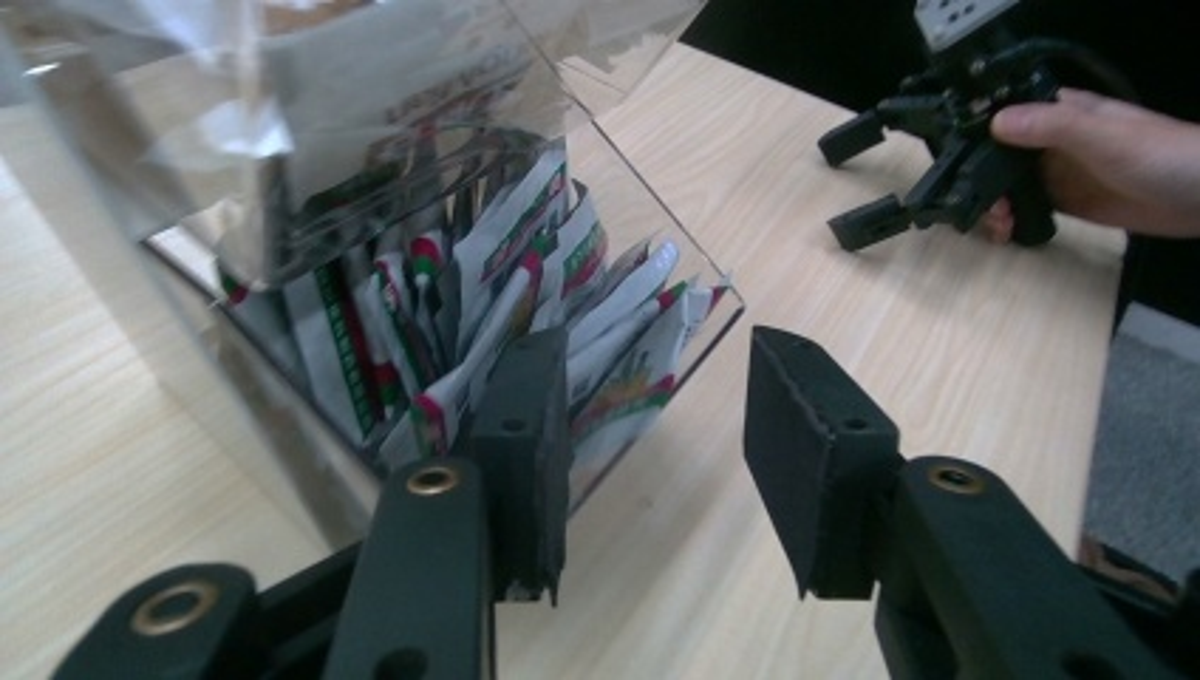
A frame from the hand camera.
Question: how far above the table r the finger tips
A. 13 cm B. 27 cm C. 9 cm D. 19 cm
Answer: A.

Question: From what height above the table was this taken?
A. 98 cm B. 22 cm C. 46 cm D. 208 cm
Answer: B.

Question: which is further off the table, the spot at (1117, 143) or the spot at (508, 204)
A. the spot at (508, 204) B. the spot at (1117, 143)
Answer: A.

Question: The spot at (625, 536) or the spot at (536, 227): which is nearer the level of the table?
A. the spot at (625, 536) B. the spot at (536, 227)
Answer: A.

